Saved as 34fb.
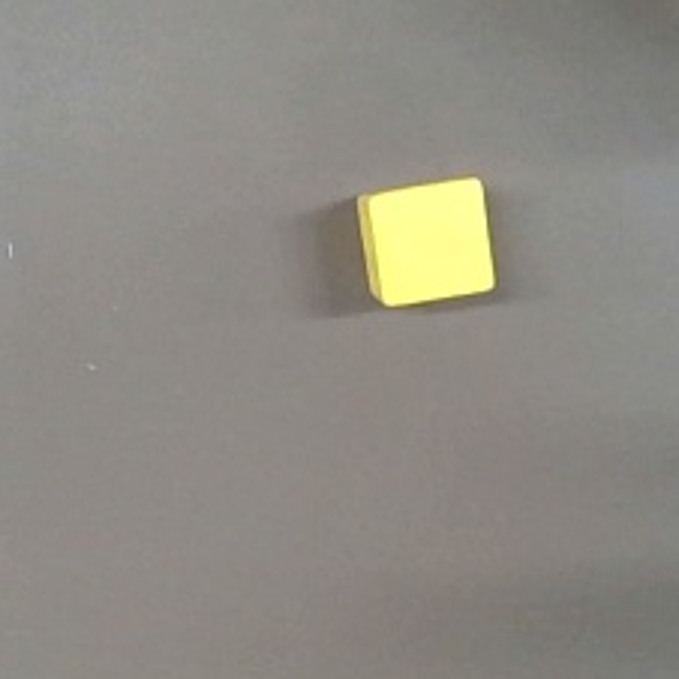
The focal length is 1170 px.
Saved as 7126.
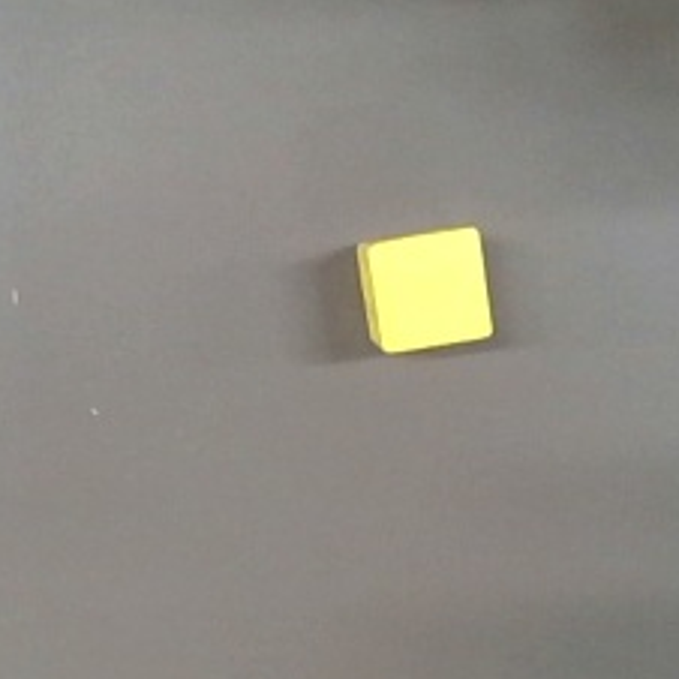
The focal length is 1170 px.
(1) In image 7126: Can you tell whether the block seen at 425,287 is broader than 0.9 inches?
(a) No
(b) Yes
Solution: b
